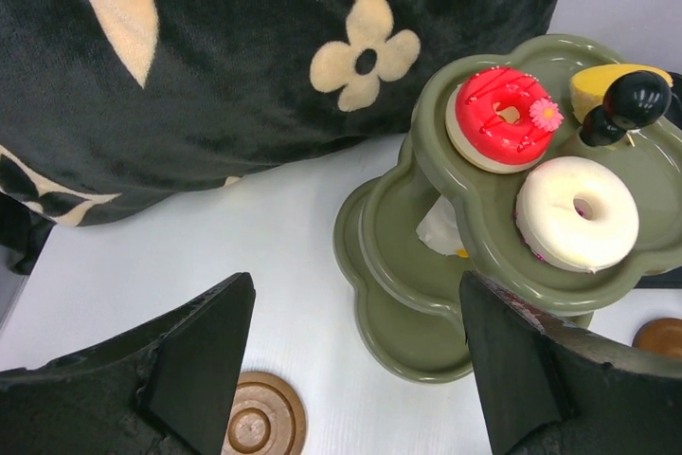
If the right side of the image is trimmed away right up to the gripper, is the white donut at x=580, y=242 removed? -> yes
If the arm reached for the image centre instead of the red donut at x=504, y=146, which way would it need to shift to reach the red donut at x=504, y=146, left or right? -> right
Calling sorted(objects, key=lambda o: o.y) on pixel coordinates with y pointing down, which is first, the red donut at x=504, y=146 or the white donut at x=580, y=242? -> the red donut
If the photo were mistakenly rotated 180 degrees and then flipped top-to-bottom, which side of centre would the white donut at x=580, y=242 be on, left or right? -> left
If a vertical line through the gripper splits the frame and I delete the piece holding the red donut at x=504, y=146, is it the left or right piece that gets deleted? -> right
